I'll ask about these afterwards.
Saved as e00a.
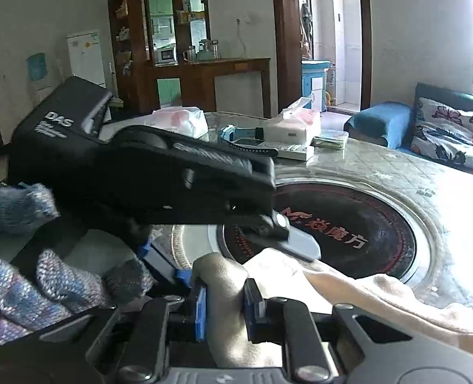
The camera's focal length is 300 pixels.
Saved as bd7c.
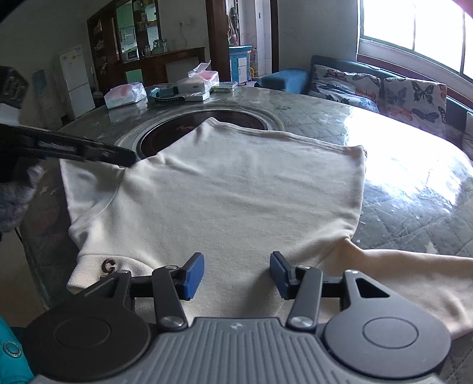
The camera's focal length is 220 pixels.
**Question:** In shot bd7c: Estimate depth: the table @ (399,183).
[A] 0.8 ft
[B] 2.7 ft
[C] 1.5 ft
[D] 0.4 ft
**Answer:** A

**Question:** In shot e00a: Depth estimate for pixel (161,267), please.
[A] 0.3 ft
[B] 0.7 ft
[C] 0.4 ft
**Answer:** B

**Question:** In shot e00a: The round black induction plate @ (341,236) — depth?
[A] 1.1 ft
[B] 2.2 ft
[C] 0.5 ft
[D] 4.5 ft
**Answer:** A

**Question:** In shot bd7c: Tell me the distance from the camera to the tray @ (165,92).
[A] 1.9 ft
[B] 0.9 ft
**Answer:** A

